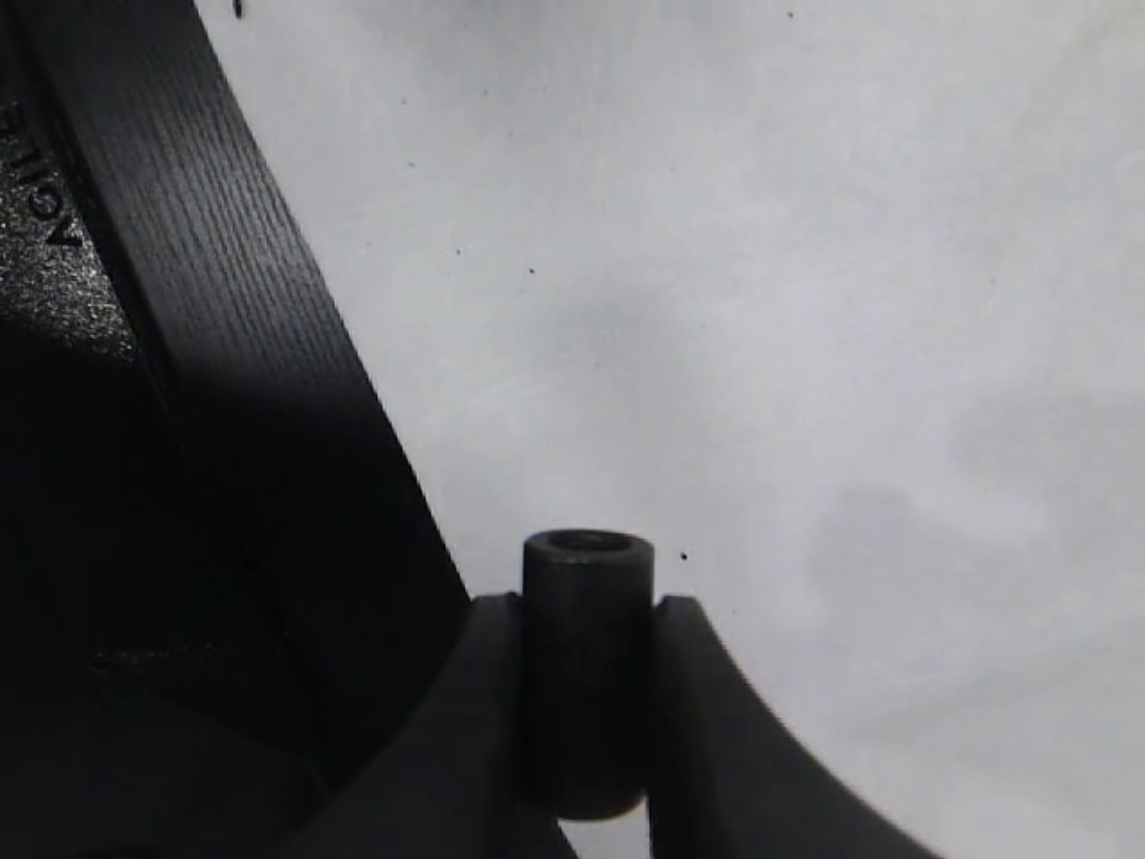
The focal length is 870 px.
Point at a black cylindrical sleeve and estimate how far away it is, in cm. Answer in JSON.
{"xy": [587, 680], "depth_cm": 10.4}
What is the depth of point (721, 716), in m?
0.09
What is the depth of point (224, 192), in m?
0.28
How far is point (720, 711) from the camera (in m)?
0.09
